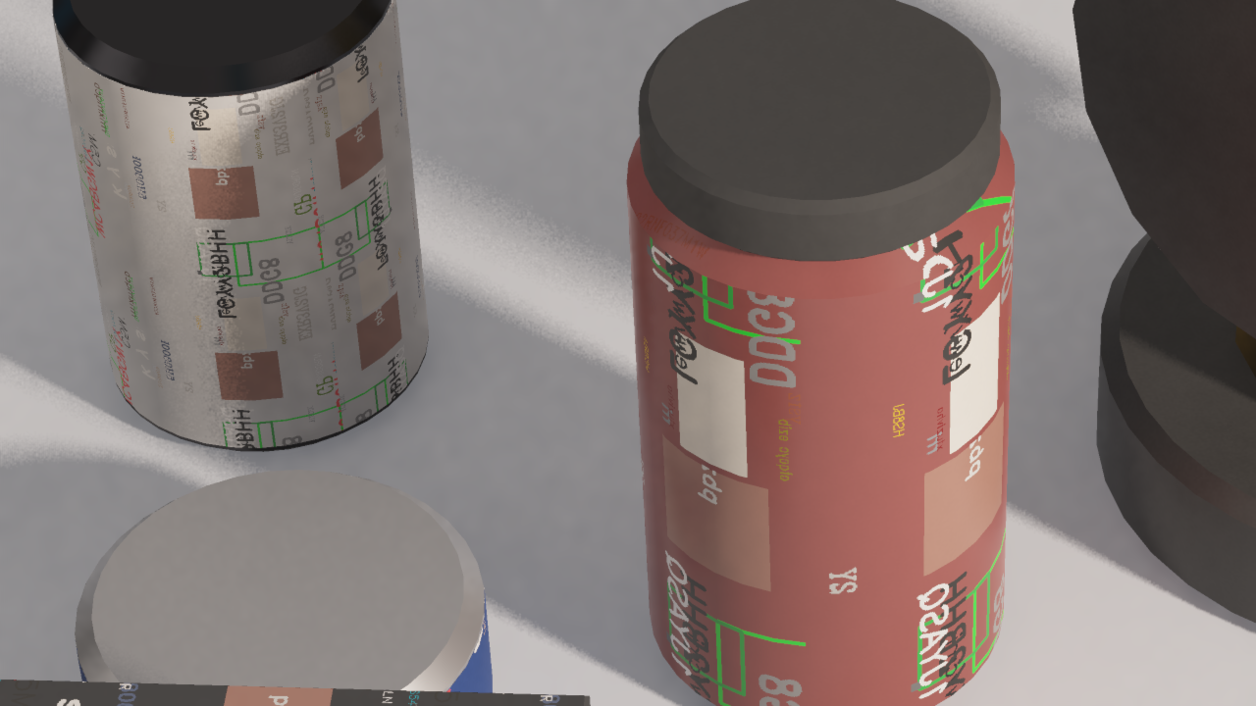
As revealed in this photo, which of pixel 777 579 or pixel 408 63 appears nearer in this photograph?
pixel 777 579

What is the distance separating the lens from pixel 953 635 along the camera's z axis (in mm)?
850

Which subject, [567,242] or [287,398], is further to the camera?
[567,242]

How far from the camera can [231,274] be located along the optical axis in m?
0.90

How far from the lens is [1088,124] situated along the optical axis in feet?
3.32

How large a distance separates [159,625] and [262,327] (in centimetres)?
8.8

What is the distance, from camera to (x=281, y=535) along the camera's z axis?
34.02 inches

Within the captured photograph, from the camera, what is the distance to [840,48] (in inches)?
31.56

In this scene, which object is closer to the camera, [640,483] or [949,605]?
[949,605]

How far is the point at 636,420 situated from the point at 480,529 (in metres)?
0.05

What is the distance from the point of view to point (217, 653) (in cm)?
83.9

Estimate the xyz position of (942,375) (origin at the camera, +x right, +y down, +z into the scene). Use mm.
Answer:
(61, 4, 799)

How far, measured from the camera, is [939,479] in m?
0.82

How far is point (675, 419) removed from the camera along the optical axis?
0.82m

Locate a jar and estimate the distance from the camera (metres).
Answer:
(823, 353), 0.786 metres

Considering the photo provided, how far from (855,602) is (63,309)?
239mm

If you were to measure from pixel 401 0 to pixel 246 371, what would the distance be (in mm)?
179

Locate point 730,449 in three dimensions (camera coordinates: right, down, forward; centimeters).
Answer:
(2.0, 1.9, 80.9)
